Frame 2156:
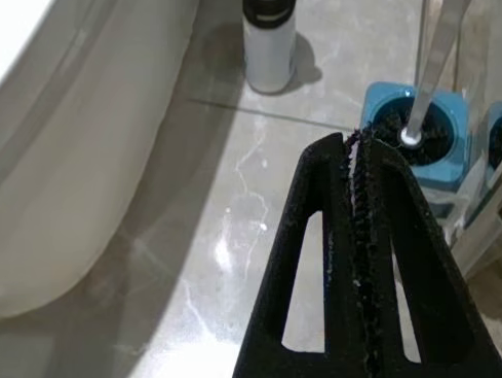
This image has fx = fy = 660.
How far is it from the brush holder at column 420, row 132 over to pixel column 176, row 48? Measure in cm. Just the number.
35.7
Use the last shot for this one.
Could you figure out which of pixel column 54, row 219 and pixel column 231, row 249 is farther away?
pixel column 231, row 249
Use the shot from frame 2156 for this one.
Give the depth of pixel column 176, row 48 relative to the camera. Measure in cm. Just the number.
84.4
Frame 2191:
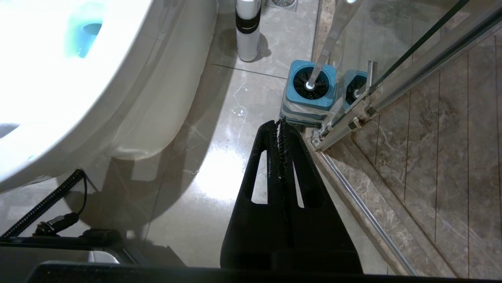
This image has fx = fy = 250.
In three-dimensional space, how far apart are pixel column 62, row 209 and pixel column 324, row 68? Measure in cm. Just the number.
73.1
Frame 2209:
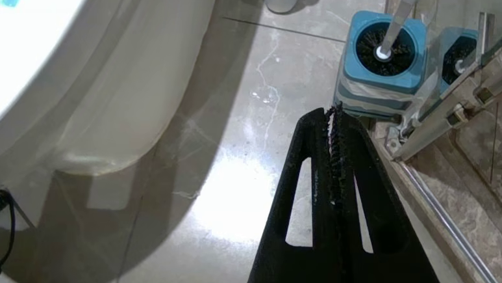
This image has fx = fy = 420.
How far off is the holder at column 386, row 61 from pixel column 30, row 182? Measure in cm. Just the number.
58.0
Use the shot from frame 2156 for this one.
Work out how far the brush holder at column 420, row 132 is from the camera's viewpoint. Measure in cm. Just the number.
62.7
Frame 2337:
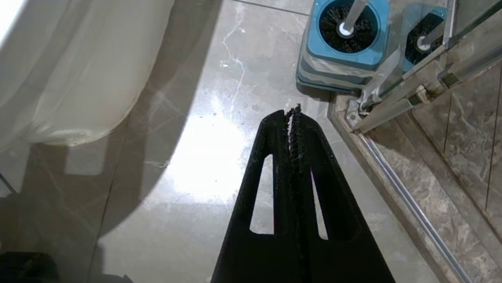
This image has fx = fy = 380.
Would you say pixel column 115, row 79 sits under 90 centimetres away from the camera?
Yes.
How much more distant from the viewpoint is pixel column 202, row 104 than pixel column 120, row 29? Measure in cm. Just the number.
13.9
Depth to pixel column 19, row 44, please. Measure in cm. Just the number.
25.7
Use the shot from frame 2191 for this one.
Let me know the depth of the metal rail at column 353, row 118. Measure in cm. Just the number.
42.6
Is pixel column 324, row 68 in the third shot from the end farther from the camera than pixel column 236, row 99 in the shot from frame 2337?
No.
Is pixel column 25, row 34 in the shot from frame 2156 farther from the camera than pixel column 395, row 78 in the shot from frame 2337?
No.
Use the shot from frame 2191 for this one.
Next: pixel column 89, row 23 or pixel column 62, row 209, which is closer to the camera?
pixel column 89, row 23
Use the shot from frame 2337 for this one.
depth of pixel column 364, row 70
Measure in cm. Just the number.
50.5
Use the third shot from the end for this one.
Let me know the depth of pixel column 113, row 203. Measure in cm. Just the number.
64.8
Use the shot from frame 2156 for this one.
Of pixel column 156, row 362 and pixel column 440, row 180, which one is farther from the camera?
pixel column 156, row 362
